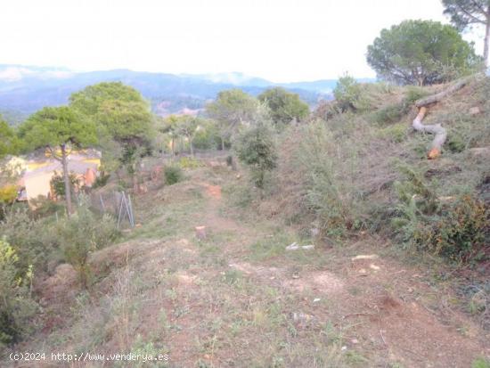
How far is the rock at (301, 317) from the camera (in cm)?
367.8
